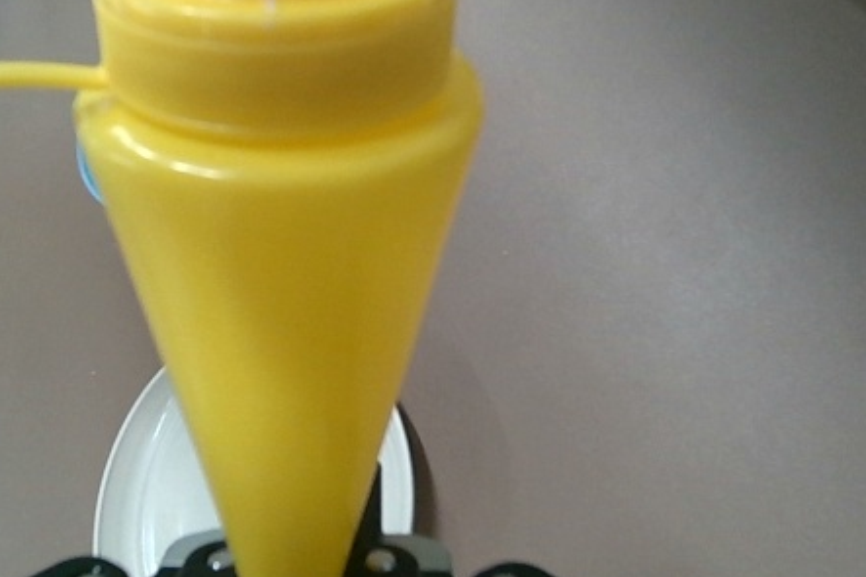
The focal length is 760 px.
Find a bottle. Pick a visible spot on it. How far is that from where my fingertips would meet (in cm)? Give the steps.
Where the fingertips would meet: pixel (325, 505), depth ≈ 16.4 cm
Bottle: pixel (280, 133), depth ≈ 7.4 cm
Forward = object depth − fingertip depth = 7.4 − 16.4 = -9.0 cm
Right of the fingertips ≈ 0.2 cm
Down from the fingertips ≈ -6.9 cm
Distance = √(forward² + right² + down²) = √((-9.0)² + 0.2² + (-6.9)²) = 11.3 cm
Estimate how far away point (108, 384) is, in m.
0.499
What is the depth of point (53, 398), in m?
0.519
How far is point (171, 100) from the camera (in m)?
0.073
